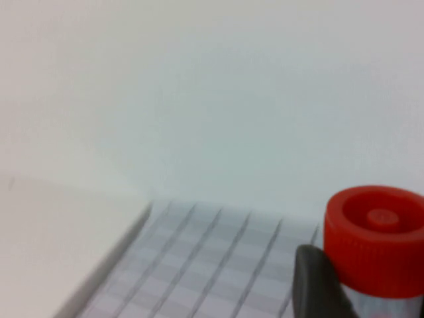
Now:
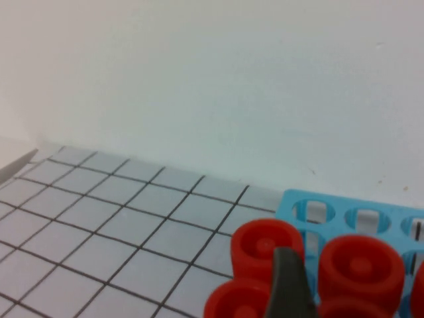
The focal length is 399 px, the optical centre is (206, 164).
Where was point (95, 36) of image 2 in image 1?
[190, 122]
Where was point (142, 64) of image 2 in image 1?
[228, 139]
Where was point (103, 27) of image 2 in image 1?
[196, 117]
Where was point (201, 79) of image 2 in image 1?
[274, 147]
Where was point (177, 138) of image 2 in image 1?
[262, 185]
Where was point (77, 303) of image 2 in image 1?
out of view
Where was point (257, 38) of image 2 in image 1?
[313, 122]
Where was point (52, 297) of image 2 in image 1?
out of view
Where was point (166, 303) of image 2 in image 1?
out of view
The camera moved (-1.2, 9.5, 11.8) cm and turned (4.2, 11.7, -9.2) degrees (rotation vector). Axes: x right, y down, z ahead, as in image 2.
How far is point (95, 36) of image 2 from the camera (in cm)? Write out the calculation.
In image 1: (190, 122)
Lens distortion: small
Without the rotation = (190, 122) rotated by (-4.2, -11.7, 9.2) degrees = (112, 142)
Shift in y = 142 - 36 = 106 px
Pixels from centre = 142 - 164 = -22 px
Depth = (focal length × move down - pixels from centre × move ahead) / shift = (399 × 9.5 - (-22) × 11.8) / 106 = (3790.5 - (-259.6)) / 106 = 4050.1 / 106 = 38.2 cm
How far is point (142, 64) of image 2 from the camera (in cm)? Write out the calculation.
In image 1: (228, 139)
Lens distortion: small
Without the rotation = (228, 139) rotated by (-4.2, -11.7, 9.2) degrees = (148, 165)
Shift in y = 165 - 64 = 101 px
Pixels from centre = 165 - 164 = 1 px
Depth = (focal length × move down - pixels from centre × move ahead) / shift = (399 × 9.5 - 1 × 11.8) / 101 = (3790.5 - 11.8) / 101 = 3778.7 / 101 = 37.4 cm
